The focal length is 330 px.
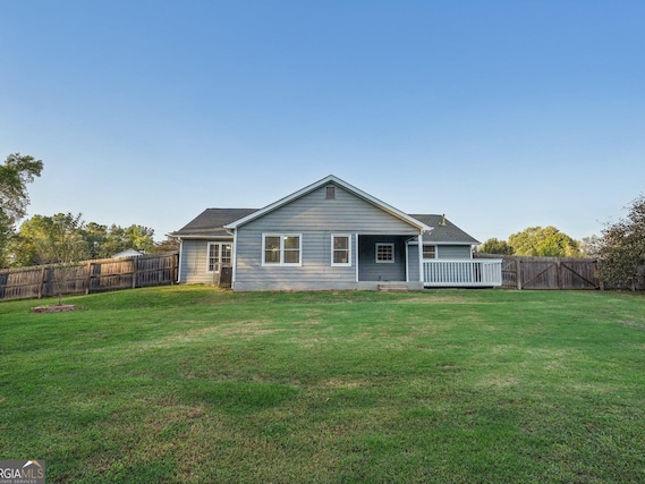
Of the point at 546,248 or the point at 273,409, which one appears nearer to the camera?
the point at 273,409

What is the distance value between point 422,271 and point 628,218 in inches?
378

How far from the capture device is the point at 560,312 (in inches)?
336

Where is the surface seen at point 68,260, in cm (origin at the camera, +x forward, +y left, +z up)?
(1205, 903, -65)

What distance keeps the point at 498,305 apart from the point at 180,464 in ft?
32.0

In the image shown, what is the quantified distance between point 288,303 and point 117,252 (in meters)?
51.2

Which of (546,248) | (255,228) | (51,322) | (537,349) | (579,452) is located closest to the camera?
(579,452)

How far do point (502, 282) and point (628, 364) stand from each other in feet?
44.5

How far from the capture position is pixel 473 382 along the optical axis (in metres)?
3.70

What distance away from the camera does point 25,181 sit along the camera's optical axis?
19.4 m

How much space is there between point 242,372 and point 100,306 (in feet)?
30.6

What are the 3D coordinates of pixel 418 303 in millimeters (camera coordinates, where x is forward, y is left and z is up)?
(10486, -3148, -1993)

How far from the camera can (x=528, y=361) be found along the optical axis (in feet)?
14.7

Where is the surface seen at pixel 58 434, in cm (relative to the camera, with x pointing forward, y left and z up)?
(275, 214, -157)

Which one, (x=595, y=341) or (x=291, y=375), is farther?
(x=595, y=341)

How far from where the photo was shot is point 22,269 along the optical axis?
16084 millimetres

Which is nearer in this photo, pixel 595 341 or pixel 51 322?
pixel 595 341

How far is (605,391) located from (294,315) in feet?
20.6

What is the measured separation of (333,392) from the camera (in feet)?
11.5

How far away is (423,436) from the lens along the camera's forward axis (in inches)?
102

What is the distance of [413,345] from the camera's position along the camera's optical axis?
5.35m

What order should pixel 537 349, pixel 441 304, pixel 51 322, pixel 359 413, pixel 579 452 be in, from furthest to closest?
1. pixel 441 304
2. pixel 51 322
3. pixel 537 349
4. pixel 359 413
5. pixel 579 452

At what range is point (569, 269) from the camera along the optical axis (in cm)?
1641
